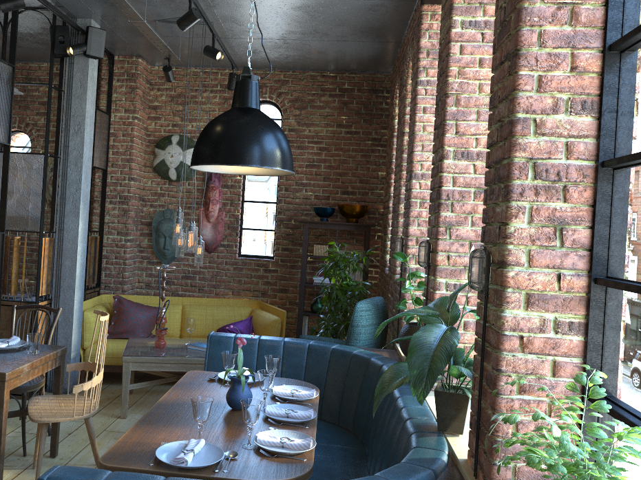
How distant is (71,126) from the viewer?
5167 mm

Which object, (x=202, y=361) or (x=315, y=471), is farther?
(x=202, y=361)

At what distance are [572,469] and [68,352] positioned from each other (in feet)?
15.5

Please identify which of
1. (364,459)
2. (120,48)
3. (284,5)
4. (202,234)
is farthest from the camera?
(202,234)

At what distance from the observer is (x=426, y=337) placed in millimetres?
2328

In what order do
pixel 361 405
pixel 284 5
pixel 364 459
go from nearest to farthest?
pixel 364 459
pixel 361 405
pixel 284 5

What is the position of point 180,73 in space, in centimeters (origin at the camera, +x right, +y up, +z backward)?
(-158, 187, -665)

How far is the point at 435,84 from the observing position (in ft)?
14.1

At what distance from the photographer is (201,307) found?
641cm

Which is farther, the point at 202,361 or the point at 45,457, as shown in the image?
the point at 202,361

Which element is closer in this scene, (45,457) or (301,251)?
(45,457)

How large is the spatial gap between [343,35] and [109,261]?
3.35 m

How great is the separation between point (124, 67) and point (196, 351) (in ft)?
10.6

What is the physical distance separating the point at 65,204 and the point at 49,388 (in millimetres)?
1633

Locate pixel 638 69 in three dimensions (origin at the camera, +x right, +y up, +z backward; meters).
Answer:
(0.87, 0.47, -1.74)

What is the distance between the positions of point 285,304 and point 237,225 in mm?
1023

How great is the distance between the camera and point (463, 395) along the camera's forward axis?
2424mm

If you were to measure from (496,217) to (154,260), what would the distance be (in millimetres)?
5306

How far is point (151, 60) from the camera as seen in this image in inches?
255

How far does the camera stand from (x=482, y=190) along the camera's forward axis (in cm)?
310

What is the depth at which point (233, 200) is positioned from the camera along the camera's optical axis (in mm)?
6666

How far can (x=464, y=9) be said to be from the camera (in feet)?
10.1

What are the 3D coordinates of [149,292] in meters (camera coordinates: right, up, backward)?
(-1.92, -0.59, -6.71)
